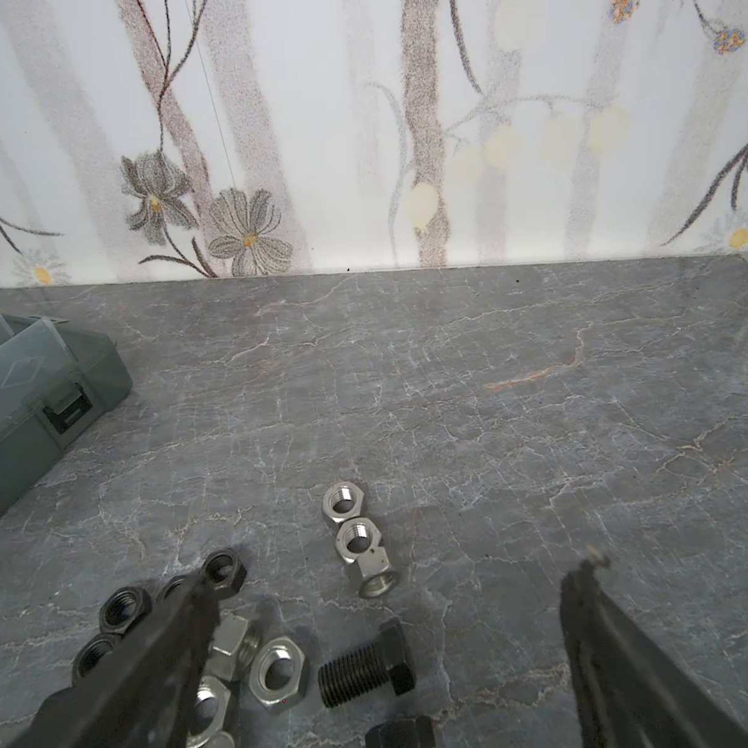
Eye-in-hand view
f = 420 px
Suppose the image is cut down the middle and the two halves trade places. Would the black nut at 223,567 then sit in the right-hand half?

Yes.

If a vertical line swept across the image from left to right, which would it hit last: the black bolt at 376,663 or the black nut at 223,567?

The black bolt.

